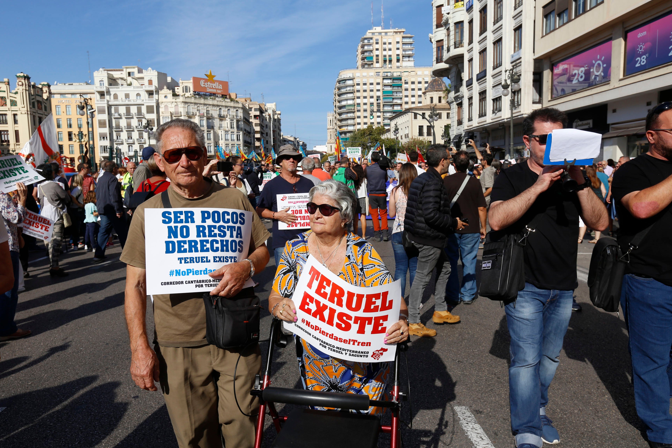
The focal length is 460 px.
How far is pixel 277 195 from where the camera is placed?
18.2 feet

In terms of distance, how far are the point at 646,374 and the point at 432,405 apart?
4.88 ft

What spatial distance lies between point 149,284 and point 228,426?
0.88 meters

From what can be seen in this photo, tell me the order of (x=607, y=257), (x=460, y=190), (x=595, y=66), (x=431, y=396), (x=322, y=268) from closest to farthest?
(x=322, y=268) < (x=607, y=257) < (x=431, y=396) < (x=460, y=190) < (x=595, y=66)

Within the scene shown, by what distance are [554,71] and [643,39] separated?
8.95m

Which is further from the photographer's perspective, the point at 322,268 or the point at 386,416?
the point at 386,416

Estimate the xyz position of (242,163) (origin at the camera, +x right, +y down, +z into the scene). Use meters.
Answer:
(-3.39, -2.18, 16.79)

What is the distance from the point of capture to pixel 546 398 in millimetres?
3256

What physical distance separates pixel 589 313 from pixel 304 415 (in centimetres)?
514

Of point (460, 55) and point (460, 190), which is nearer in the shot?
point (460, 190)

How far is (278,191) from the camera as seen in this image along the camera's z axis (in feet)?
18.5

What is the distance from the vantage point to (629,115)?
2141cm

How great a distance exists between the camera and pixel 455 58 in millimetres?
44510

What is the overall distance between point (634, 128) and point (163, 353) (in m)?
23.3

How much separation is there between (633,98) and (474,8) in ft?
71.6

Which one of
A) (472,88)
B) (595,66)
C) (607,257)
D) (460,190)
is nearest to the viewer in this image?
(607,257)

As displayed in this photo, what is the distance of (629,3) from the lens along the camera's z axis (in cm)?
1966

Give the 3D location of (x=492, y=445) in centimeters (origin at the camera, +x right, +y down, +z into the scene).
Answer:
(105, 148, 312)

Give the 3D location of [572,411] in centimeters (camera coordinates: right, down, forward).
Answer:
(181, 144, 358)

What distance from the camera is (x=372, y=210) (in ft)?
41.4

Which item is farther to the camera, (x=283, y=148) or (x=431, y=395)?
(x=283, y=148)

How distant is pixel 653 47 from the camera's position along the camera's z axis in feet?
62.0

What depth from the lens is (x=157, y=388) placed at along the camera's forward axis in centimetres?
414
